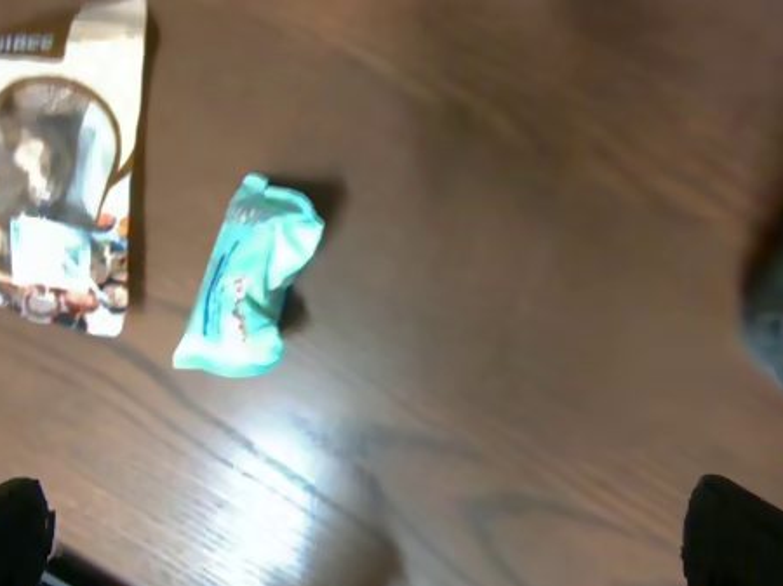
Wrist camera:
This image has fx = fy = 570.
How far are the gripper fingertips from the small teal packet?
(A) 12.6 cm (B) 23.1 cm
-> B
